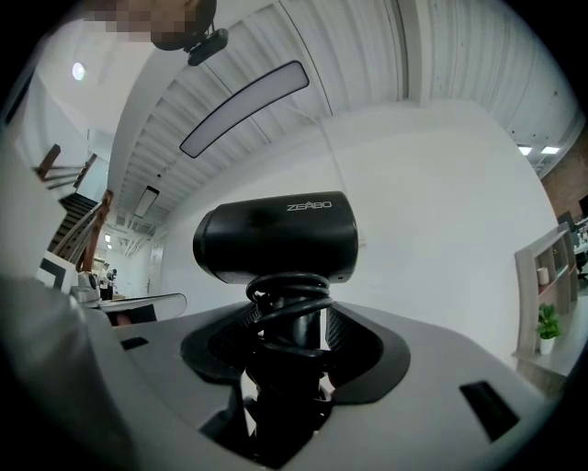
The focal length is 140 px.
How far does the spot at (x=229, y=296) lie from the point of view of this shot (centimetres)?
100.0 centimetres

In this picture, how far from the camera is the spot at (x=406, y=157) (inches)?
27.4 inches

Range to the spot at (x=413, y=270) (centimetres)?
54.4 centimetres

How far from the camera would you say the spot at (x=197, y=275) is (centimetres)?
127.6 centimetres

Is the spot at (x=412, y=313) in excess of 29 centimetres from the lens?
Yes

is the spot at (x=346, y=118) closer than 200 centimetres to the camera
Yes

